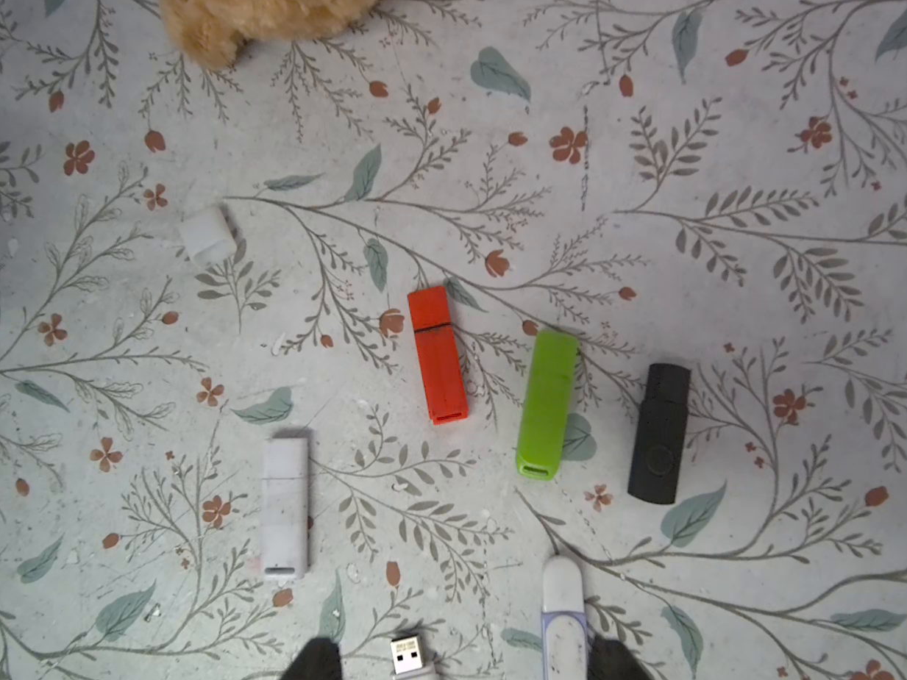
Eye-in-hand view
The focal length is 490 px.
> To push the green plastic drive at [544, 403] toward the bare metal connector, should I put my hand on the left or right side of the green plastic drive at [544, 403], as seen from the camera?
right
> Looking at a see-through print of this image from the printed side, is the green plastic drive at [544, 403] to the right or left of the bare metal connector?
right
